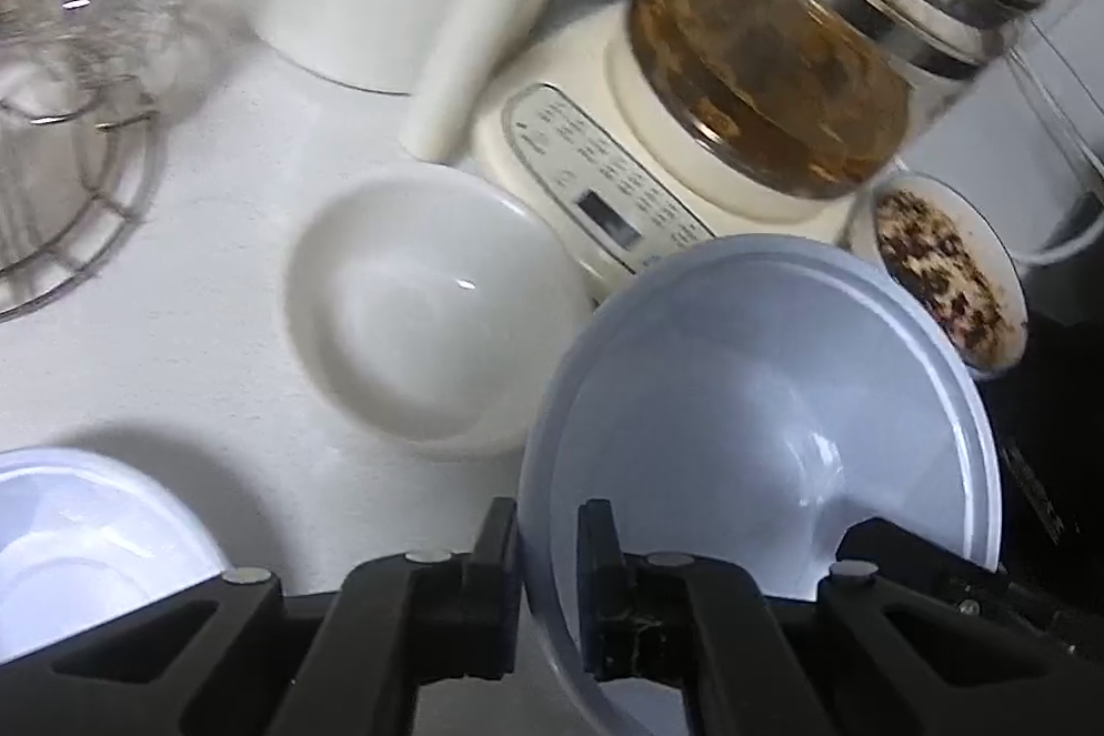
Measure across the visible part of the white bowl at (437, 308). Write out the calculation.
Physical size ~ 10.8 cm
Edges: (365, 426), (490, 184)
Size in the image = sqrt((490 - 365)**2 + (426 - 184)**2) = 272 px
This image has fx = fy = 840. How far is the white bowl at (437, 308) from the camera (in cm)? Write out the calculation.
Distance = focal length * physical size / size in the image = 840 * 10.8 / 272 = 33.4 cm
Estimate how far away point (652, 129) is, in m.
0.390
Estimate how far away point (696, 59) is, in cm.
35.9
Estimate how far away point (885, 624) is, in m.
0.086
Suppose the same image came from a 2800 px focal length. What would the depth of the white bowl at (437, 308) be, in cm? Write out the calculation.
Distance = focal length * physical size / size in the image = 2800 * 10.8 / 272 = 111.2 cm
